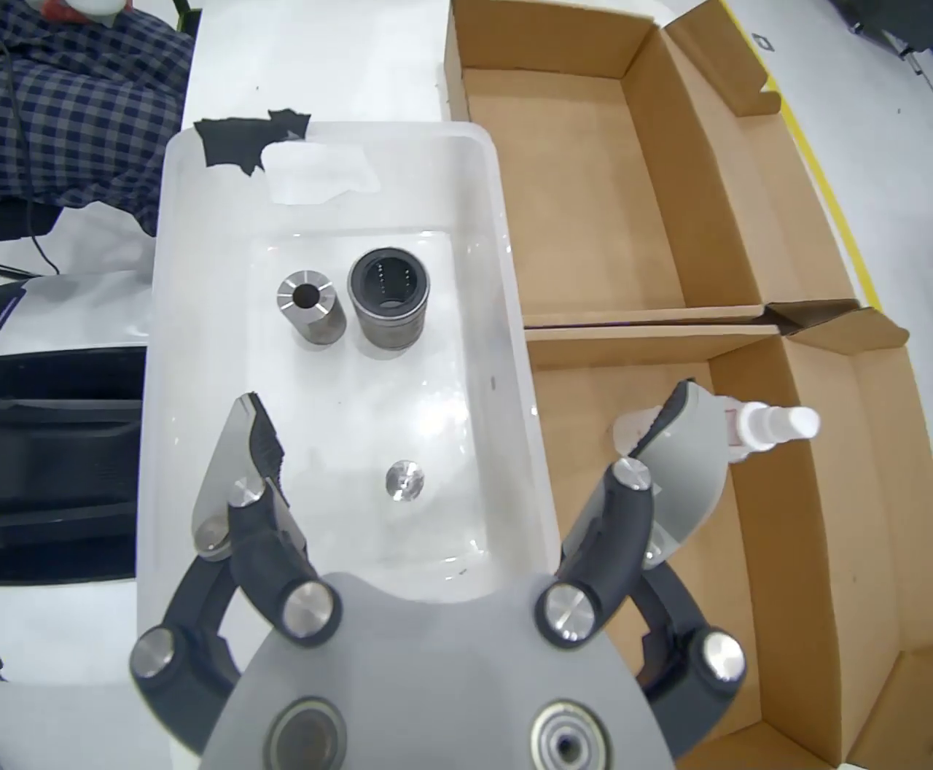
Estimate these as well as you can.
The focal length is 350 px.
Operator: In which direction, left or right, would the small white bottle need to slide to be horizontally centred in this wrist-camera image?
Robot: left
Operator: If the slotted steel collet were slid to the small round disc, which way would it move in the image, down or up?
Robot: down
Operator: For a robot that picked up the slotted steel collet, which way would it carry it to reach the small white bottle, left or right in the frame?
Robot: right
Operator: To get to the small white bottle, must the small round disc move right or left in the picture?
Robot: right
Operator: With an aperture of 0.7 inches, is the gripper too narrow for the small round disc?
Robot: yes
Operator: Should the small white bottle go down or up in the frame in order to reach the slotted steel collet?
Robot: up
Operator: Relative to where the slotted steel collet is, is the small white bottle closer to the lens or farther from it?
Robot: closer
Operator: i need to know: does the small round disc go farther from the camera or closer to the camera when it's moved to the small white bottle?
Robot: closer
